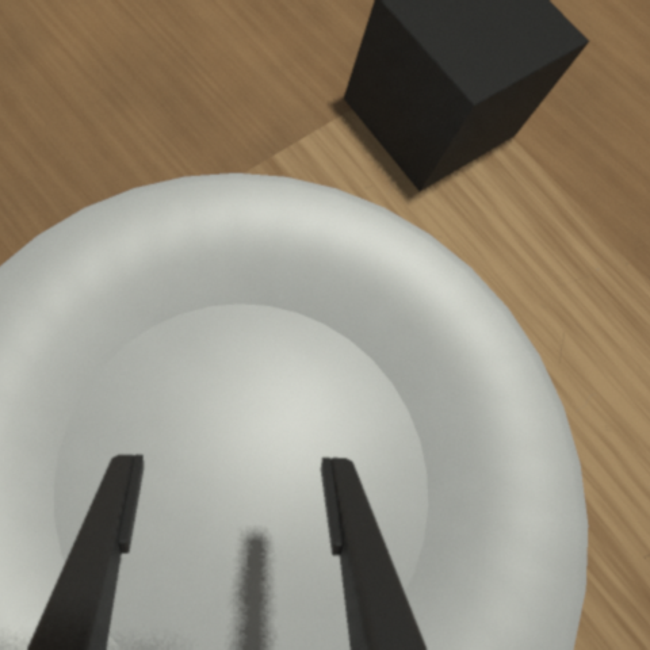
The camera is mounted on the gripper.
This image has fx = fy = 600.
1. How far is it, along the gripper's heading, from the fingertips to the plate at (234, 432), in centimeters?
5.6 centimeters
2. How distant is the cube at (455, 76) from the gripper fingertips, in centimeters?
14.6 centimeters
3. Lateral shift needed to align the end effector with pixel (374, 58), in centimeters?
right: 5.0 centimeters
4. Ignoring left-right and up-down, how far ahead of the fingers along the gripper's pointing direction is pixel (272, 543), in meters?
0.028 meters
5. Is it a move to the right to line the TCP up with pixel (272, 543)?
yes
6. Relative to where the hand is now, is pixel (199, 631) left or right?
left
